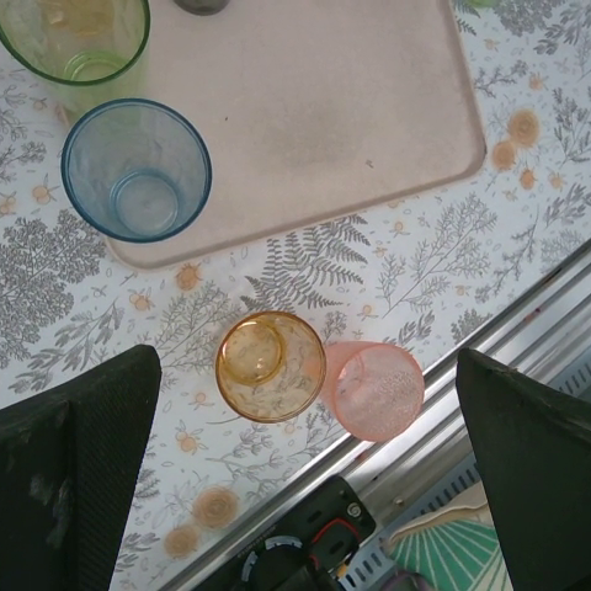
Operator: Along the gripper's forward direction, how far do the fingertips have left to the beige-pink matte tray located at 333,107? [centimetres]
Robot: 34.8 centimetres
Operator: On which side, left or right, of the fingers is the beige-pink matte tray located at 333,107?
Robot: right
